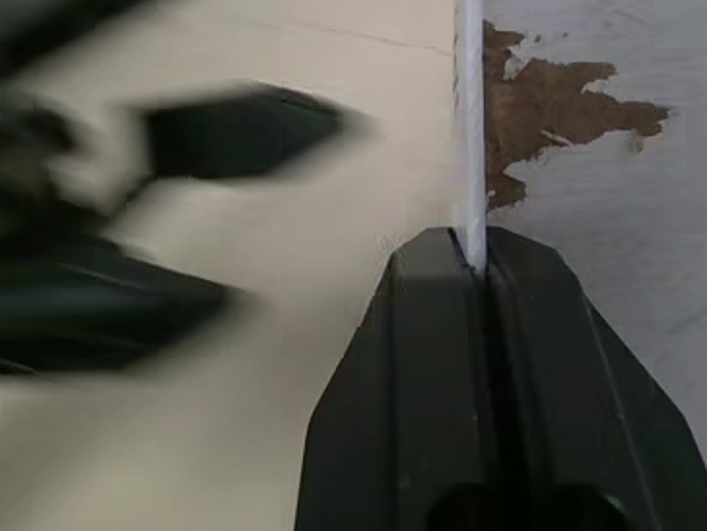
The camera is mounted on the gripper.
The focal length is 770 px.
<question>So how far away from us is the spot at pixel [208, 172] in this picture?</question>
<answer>8.6 inches</answer>
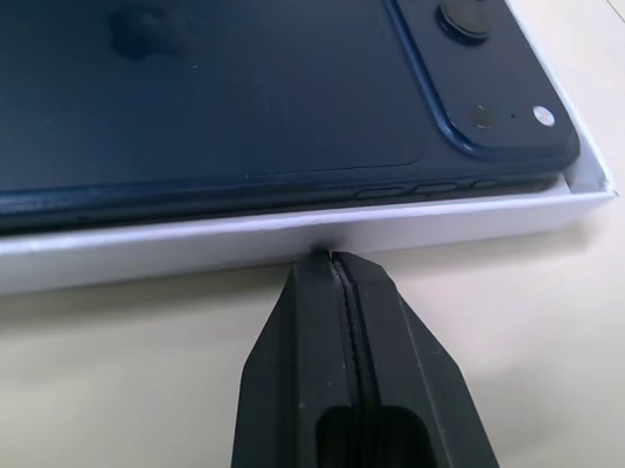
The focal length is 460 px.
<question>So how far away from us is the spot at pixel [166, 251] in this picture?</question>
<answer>3.2 inches</answer>
